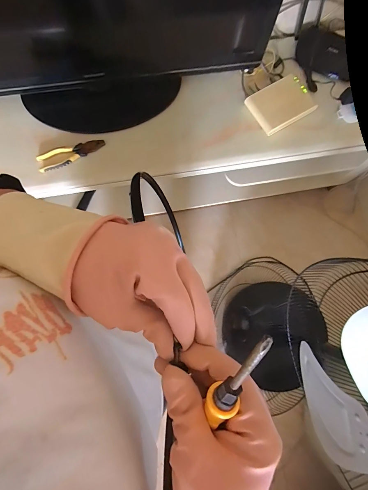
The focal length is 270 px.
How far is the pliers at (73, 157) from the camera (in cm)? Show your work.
Opposite edges: (39, 162), (105, 142)
Physical size parallel to the image plane ≈ 20.2 cm
Apparent size = √((105 − 39)² + (162 − 142)²) = 69 px
Distance from the camera = focal length × physical size ÷ apparent size = 270 × 20.2 ÷ 69 = 79.0 cm
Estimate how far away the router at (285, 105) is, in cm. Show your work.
Opposite edges: (254, 119), (307, 89)
Physical size parallel to the image plane ≈ 18.0 cm
Apparent size = √((307 − 254)² + (119 − 89)²) = 61 px
Distance from the camera = focal length × physical size ÷ apparent size = 270 × 18.0 ÷ 61 = 79.7 cm
